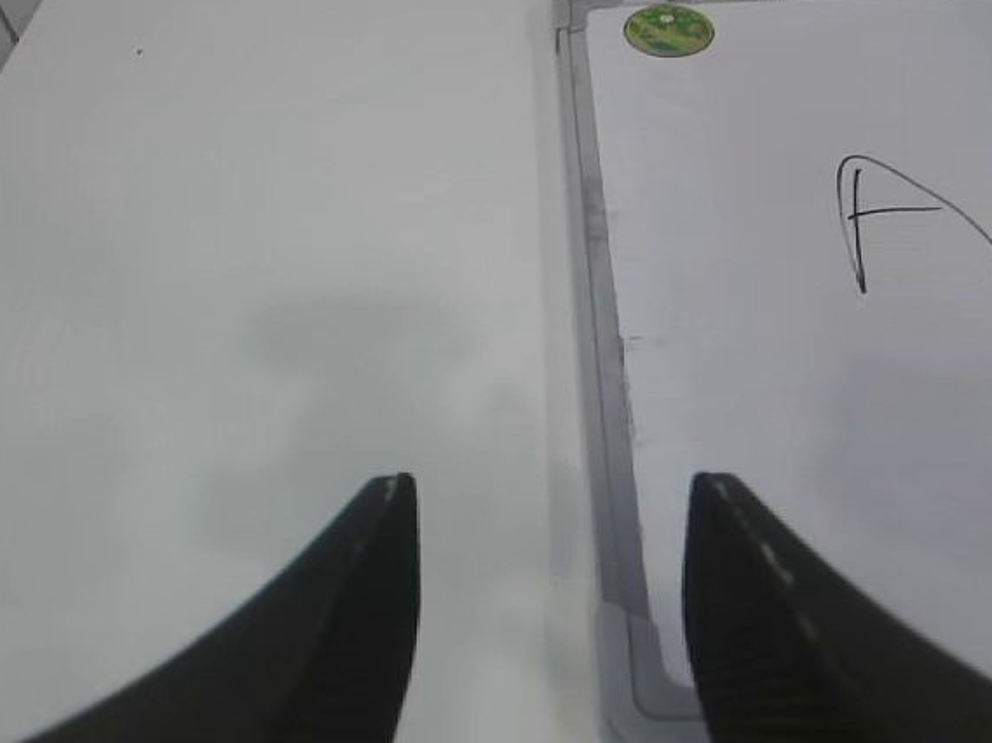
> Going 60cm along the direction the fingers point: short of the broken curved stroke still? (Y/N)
N
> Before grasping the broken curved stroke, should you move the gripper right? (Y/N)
Y
